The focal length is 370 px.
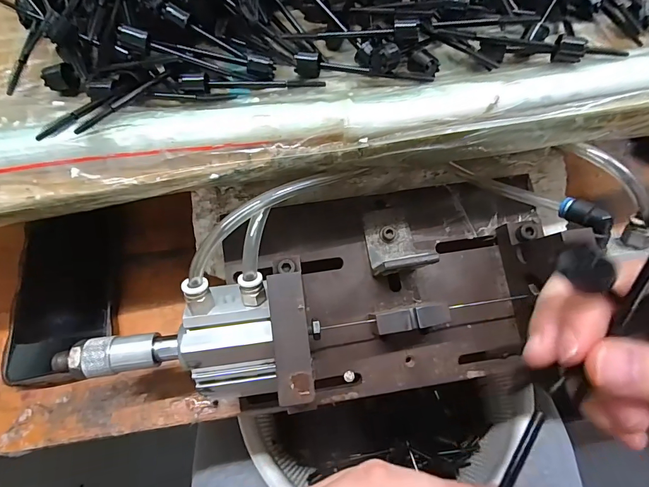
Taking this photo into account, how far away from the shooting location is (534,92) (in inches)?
8.57

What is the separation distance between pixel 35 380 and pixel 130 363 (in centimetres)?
11.0

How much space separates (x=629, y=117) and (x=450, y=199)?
11.8cm

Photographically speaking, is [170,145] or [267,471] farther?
[267,471]

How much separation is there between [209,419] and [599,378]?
0.248 metres

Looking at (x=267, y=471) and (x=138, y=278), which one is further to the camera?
(x=267, y=471)

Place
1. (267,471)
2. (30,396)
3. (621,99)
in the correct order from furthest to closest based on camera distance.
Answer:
(267,471), (30,396), (621,99)

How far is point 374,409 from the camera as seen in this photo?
0.478 m

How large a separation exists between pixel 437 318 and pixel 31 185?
0.254 metres

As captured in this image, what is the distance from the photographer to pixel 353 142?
8.37 inches

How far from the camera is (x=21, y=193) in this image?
0.202 metres

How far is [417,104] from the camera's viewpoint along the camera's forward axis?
0.210 metres

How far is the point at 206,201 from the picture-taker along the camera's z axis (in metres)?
0.295

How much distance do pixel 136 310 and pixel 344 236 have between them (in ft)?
0.615

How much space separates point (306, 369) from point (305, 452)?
364 millimetres

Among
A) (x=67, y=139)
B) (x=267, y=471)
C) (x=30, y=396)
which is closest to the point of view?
(x=67, y=139)

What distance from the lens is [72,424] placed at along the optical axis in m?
0.272

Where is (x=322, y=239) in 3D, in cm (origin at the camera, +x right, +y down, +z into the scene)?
(-0.2, -0.3, 28.5)

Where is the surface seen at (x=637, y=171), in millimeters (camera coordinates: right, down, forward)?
(329, -76, 386)

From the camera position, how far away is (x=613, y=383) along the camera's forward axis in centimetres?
11.8

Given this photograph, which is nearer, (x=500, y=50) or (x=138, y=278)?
(x=500, y=50)

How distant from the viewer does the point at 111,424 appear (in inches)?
10.66

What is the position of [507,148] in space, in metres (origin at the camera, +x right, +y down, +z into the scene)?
(0.115, -0.060, 0.230)
